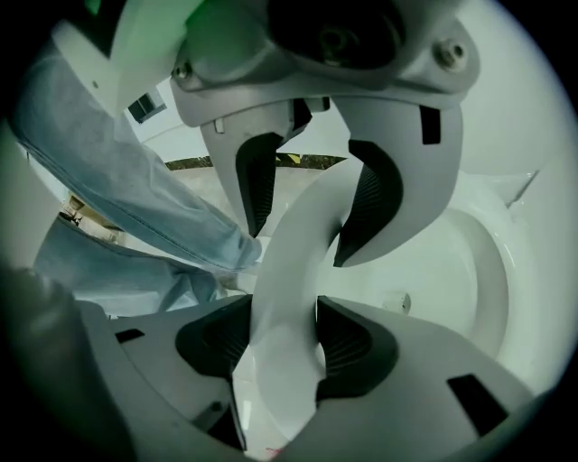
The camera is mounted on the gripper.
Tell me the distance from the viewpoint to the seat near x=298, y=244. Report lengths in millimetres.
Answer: ~95 mm
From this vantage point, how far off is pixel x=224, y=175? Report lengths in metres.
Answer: ~0.069 m
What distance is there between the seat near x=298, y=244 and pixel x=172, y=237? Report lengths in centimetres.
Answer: ~28.7 cm
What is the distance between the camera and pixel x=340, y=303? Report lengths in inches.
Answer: ~3.1 in
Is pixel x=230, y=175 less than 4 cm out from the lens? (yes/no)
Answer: no
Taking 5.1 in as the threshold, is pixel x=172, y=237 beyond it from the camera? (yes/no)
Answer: yes
